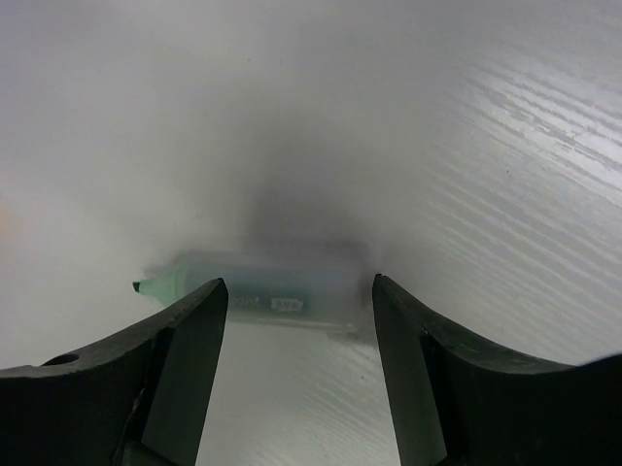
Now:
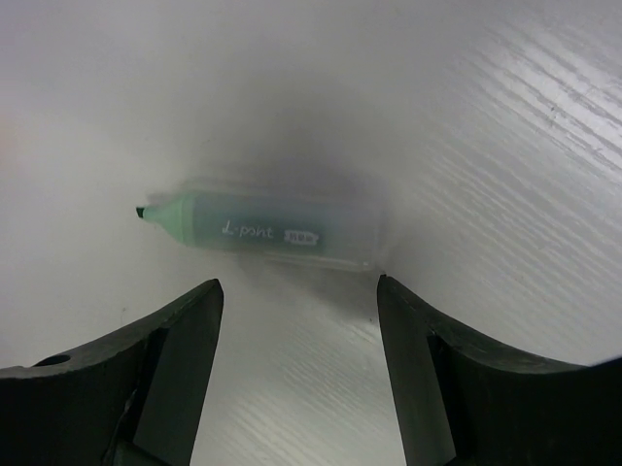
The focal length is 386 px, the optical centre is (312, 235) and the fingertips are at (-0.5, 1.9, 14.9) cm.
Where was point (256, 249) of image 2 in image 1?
[246, 316]
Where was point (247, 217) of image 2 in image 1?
[236, 287]
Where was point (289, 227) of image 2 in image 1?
[275, 295]
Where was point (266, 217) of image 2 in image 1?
[254, 285]
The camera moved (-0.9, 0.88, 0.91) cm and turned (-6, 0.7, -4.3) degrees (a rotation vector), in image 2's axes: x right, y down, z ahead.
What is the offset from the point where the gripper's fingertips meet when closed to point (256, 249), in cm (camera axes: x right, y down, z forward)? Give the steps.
In image 1: (246, 316)
Lens distortion: small
With the camera's turn undone = (246, 316) rotated by (6, -0.7, 4.3) degrees = (238, 269)
Shift in y = 269 − 249 = 20 px
Pixels from centre = 269 − 235 = 34 px
Depth = (focal length × move down − pixels from centre × move ahead) / shift = (386 × 0.88 − 34 × 0.91) / 20 = (339.68 − 30.94) / 20 = 308.74 / 20 = 15.4 cm
Right of the camera = (x − centre x) × depth / focal length = (256 − 312) × 15.4 / 386 = -2.2 cm
Down from the camera = (y − centre y) × depth / focal length = (249 − 235) × 15.4 / 386 = 0.6 cm
From the fingertips = (right, down, depth) − fingertips = (-2.2, 0.6, 15.4) − (-0.5, 1.9, 14.9) = (-1.7, -1.3, 0.5) cm
Would the fingertips close on that exact spot? maybe
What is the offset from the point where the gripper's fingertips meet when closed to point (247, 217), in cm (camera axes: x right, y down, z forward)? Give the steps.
In image 1: (236, 287)
Lens distortion: small
With the camera's turn undone = (236, 287) rotated by (6, -0.7, 4.3) degrees = (230, 240)
Shift in y = 240 − 217 = 23 px
Pixels from centre = 240 − 235 = 5 px
Depth = (focal length × move down − pixels from centre × move ahead) / shift = (386 × 0.88 − 5 × 0.91) / 23 = (339.68 − 4.55) / 23 = 335.13 / 23 = 14.6 cm
Right of the camera = (x − centre x) × depth / focal length = (247 − 312) × 14.6 / 386 = -2.5 cm
Down from the camera = (y − centre y) × depth / focal length = (217 − 235) × 14.6 / 386 = -0.7 cm
From the fingertips = (right, down, depth) − fingertips = (-2.5, -0.7, 14.6) − (-0.5, 1.9, 14.9) = (-2.0, -2.6, -0.3) cm
Would the fingertips close on that exact spot? no
